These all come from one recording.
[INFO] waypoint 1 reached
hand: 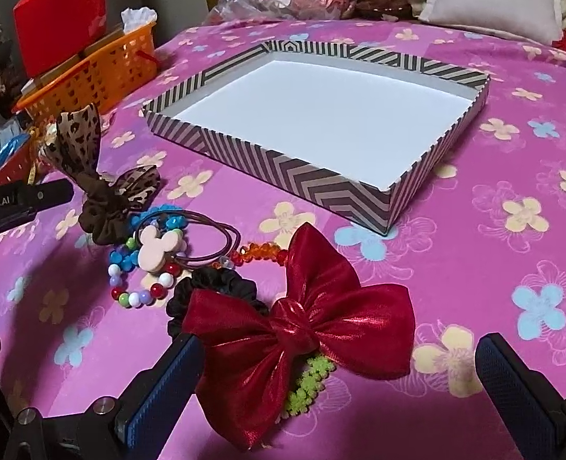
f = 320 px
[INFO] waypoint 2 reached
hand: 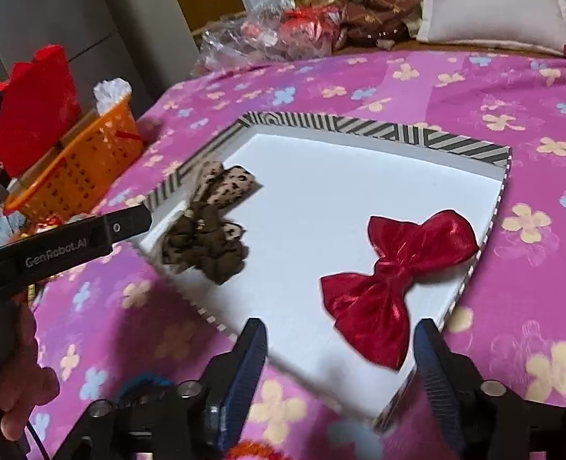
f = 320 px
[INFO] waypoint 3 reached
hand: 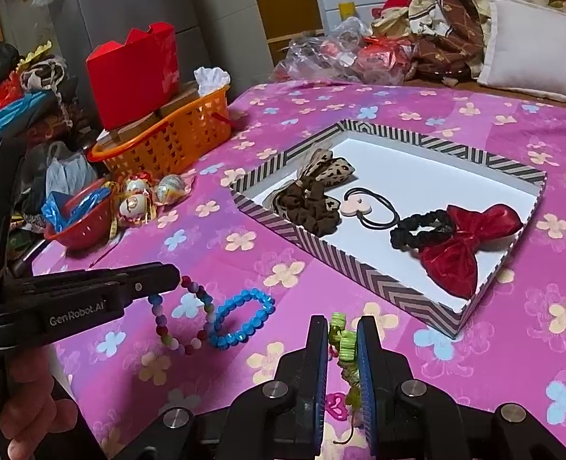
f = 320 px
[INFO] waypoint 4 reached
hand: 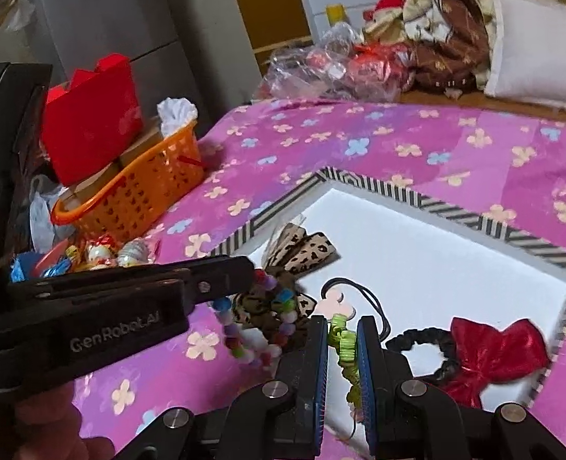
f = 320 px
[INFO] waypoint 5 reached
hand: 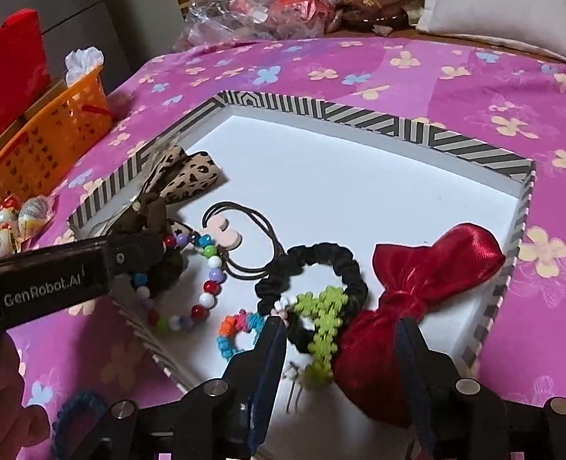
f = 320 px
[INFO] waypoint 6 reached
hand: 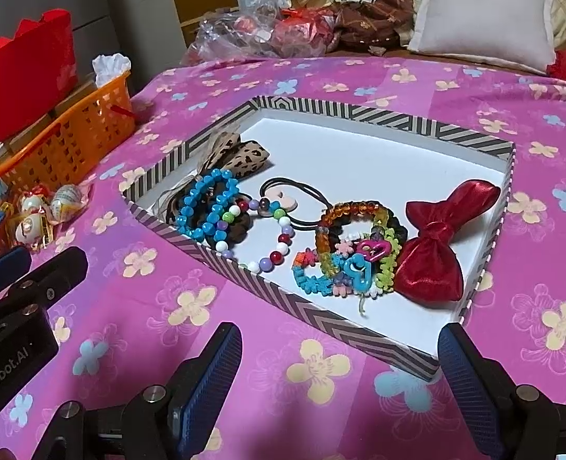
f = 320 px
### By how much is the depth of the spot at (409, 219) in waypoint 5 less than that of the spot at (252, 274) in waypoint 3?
13.1 centimeters

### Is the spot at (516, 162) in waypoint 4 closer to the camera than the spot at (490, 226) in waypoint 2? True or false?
false

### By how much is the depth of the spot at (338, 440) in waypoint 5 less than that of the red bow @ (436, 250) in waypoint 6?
6.8 centimeters

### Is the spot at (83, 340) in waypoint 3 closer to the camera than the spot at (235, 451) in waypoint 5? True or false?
false

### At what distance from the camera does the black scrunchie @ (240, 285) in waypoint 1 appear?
15.9 centimeters

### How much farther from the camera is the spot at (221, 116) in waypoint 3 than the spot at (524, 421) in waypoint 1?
59.9 centimeters

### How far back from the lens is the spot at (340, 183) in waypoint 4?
41.5 centimeters

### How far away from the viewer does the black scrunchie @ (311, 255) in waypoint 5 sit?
19.0 centimeters

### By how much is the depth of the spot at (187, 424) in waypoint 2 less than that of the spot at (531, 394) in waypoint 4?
7.3 centimeters

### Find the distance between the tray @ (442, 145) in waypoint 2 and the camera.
25.2 centimeters

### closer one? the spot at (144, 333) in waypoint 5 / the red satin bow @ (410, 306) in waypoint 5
the red satin bow @ (410, 306) in waypoint 5

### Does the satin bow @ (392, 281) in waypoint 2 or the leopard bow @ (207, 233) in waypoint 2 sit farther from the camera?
the leopard bow

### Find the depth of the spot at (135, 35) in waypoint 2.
139.1 centimeters

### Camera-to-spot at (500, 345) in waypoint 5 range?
13.4 centimeters

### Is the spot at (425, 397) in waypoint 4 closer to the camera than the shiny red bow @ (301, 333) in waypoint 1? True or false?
true

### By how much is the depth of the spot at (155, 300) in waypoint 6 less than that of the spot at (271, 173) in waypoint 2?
10.2 centimeters

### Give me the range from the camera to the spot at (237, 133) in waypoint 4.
72.0 centimeters

